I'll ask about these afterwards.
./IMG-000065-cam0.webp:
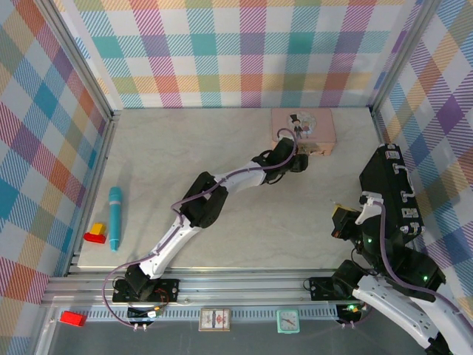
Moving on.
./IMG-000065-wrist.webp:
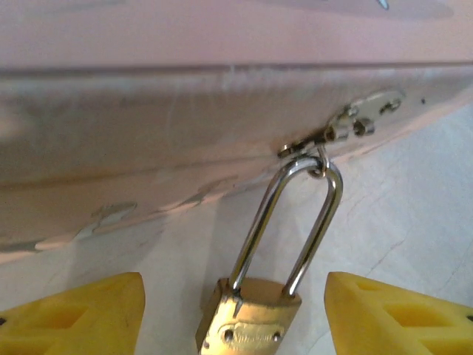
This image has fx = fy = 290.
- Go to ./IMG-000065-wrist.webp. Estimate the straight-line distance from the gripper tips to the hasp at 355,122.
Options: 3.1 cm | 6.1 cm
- 6.1 cm
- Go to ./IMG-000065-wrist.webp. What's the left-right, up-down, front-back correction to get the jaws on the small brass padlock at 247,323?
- right by 0.4 cm; down by 0.9 cm; back by 0.6 cm
